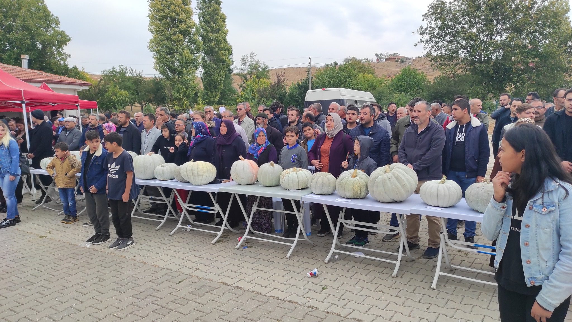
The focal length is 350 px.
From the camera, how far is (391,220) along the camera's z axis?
17.9 feet

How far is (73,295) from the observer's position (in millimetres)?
3973

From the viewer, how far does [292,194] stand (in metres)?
4.55

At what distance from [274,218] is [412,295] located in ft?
8.47

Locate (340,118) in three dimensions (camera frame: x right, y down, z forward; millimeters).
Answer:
(832, -648, 5355)

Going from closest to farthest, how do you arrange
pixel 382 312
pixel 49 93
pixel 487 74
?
pixel 382 312 → pixel 49 93 → pixel 487 74

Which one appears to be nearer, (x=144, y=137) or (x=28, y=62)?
(x=144, y=137)

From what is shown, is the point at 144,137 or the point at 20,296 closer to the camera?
the point at 20,296

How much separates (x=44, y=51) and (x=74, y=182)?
33.9 metres

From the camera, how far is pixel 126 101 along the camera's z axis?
127 ft

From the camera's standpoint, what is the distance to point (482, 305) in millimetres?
3439

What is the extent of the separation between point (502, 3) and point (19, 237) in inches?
1213

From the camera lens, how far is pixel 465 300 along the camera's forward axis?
3531 mm

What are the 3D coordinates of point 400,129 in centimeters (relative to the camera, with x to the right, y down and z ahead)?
(199, -54, 610)

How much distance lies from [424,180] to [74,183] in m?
6.43

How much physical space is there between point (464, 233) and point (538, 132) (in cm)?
360

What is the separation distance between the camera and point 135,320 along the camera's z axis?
3404mm

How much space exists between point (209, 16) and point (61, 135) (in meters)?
33.2

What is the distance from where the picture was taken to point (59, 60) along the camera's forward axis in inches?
1321

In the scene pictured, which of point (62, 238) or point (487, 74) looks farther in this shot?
point (487, 74)

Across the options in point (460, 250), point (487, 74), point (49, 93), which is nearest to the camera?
point (460, 250)

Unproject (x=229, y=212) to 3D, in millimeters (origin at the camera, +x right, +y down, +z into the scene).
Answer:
(-993, 905, 6105)

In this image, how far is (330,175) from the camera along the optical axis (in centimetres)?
456
